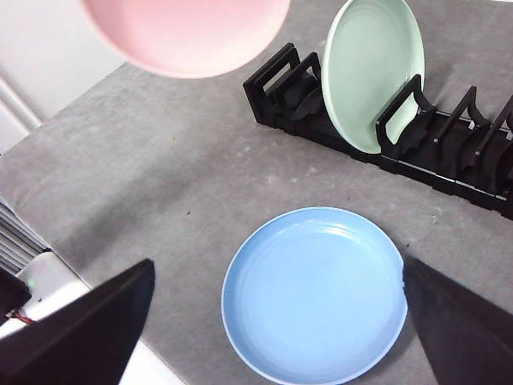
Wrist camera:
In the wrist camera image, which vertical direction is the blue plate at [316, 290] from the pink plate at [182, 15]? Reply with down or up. down
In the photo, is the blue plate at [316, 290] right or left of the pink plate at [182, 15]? right
